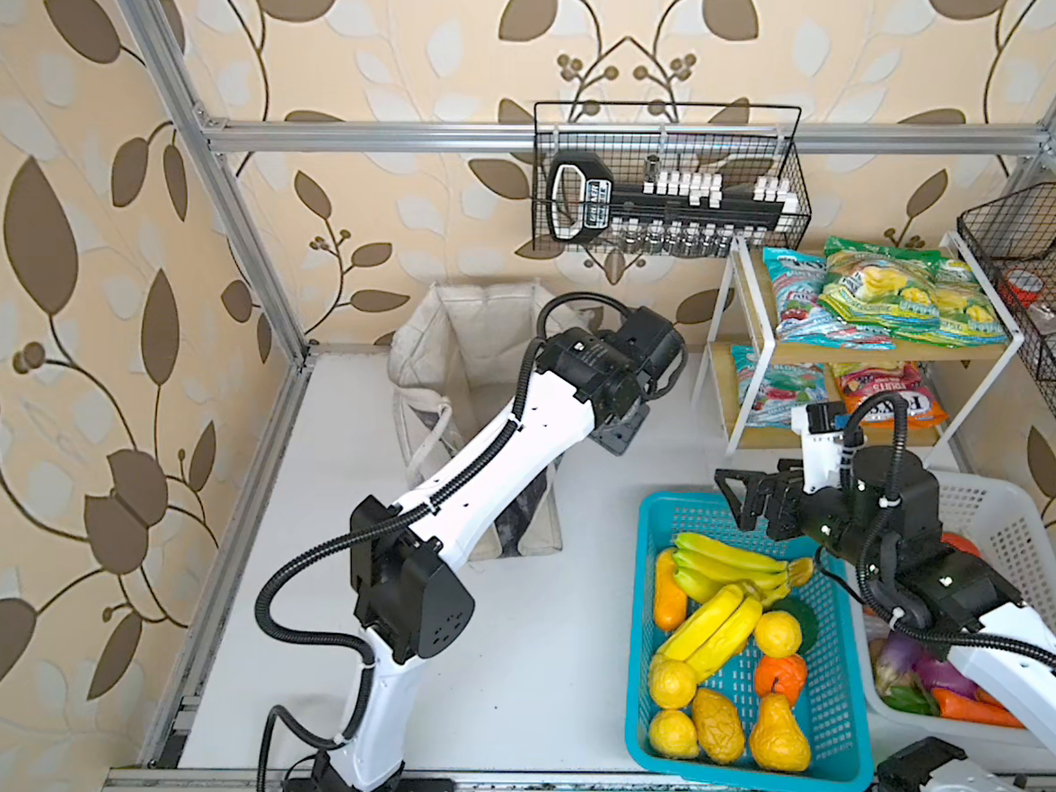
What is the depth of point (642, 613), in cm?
86.0
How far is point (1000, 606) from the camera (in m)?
0.528
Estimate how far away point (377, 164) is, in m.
0.988
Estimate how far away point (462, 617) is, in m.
0.561
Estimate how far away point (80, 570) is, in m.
0.743
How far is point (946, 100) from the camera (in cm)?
90.7
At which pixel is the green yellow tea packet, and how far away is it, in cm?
(867, 284), 75.6 cm
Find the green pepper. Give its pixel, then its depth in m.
(911, 697), 0.775 m
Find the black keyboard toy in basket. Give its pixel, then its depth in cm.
(674, 207), 84.5 cm
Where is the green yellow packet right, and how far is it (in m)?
(967, 314), 0.762 m
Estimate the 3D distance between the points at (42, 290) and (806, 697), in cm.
96.9
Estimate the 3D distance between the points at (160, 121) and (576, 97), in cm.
55.5
